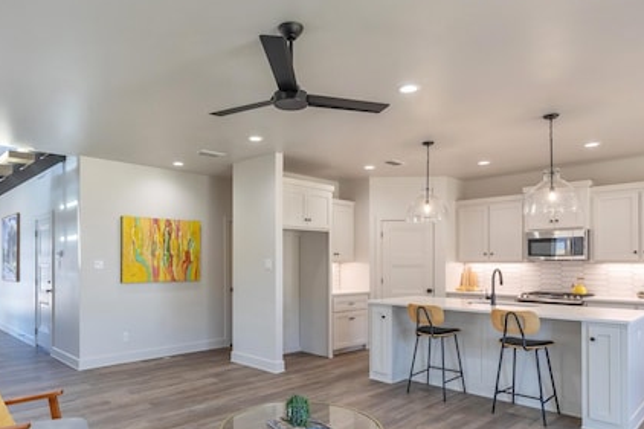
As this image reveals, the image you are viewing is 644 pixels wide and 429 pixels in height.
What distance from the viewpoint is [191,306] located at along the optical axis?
6581 mm

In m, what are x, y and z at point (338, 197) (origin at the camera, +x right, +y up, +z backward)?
(0.24, 0.25, -7.61)

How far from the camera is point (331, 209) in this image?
6694 mm

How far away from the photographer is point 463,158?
6.09 m

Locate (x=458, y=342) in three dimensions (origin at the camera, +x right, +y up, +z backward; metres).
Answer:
(1.39, -1.33, -4.82)

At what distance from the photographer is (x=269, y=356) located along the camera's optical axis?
5.51m

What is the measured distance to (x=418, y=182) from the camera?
285 inches

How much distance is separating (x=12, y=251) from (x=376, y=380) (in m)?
6.97

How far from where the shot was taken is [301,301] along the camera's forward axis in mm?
6805

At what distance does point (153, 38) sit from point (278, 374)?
3.88 metres

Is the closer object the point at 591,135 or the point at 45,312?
the point at 591,135

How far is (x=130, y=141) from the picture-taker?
16.5 ft

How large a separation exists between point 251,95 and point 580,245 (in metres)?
4.69

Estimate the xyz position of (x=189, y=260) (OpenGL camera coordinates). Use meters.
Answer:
(-1.93, -0.67, -6.57)

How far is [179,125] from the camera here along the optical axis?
4.50 m

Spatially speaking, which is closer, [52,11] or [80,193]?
[52,11]

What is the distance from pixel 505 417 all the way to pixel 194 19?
12.8 feet

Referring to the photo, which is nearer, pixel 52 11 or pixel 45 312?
pixel 52 11

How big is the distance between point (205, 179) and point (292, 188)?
1.63 m

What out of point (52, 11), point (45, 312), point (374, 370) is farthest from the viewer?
point (45, 312)

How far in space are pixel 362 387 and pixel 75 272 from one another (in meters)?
3.80

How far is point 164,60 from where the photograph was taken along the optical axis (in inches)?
122

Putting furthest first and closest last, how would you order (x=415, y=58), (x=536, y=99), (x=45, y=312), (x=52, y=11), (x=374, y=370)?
(x=45, y=312) → (x=374, y=370) → (x=536, y=99) → (x=415, y=58) → (x=52, y=11)
